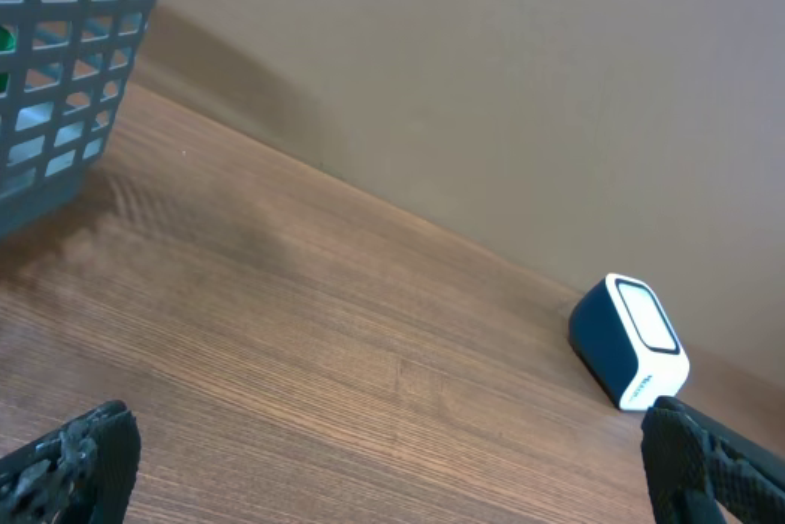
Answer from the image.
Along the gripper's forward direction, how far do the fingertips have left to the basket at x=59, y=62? About 0.194 meters, forward only.
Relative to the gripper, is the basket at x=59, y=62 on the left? Yes.
